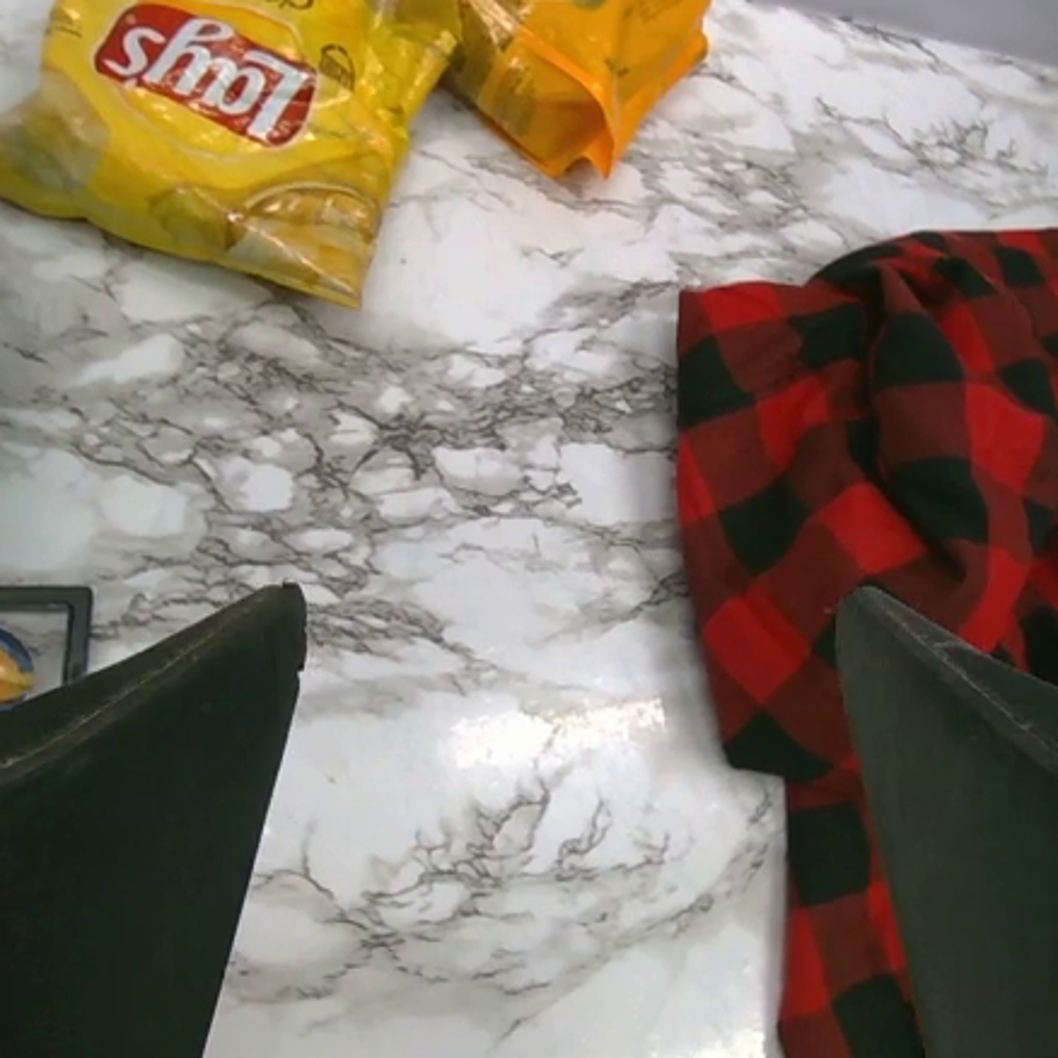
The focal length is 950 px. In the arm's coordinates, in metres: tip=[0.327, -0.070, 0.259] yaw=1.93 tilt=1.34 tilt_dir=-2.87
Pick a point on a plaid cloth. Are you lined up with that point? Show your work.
Plaid cloth: pixel (916, 423)
Going straight down, the gripper lands at: (353, 804)
Error right in the picture ≈ 0.196 m
Error up in the picture ≈ 0.147 m
Picture right, in the arm's axes = (cos(yaw), sin(yaw)) = (cos(1.93), sin(1.93)) = (-0.352, 0.936)
Picture up, in the arm's axes = (-sin(yaw), cos(yaw)) = (-0.936, -0.352)
Move = error right × picture right + error up × picture up = 0.196 × (-0.352, 0.936) + 0.147 × (-0.936, -0.352) = (-0.207, 0.132) m
Target = tip + move = (0.327, -0.070) + (-0.207, 0.132) = (0.120, 0.062) m
Distance to move = √((-0.207)² + 0.132²) = 0.246 m
Lined up (within 0.02 m)? 0.246 ≥ 0.02, so no
